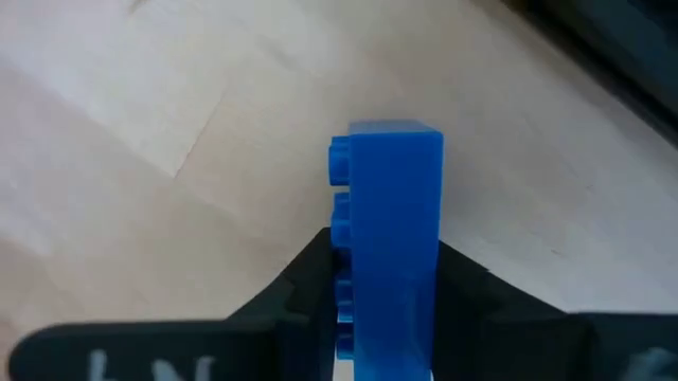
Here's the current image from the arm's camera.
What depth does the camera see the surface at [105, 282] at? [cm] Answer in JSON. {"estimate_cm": 13.3}
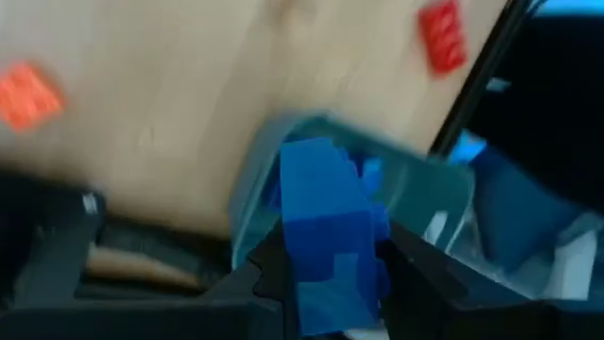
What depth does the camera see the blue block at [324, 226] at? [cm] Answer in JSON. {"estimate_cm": 7.8}
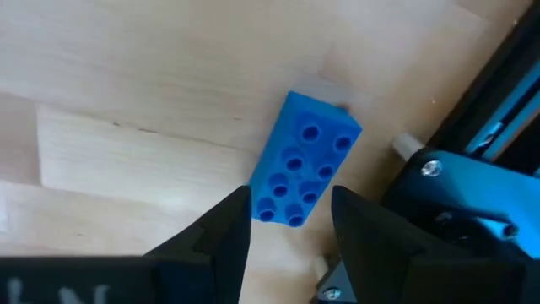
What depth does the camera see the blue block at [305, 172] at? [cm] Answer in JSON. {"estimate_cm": 12.6}
